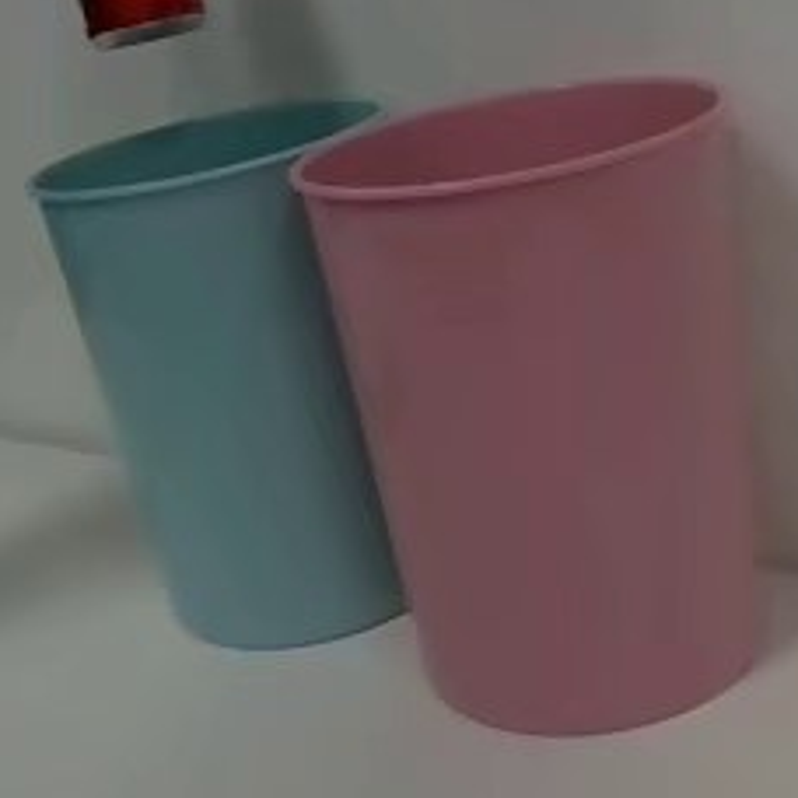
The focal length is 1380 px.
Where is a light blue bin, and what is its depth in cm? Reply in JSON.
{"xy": [225, 379], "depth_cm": 57.2}
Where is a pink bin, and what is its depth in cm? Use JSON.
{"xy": [551, 397], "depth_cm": 47.0}
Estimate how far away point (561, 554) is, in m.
0.502
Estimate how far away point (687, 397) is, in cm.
48.7
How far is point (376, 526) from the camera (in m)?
0.633
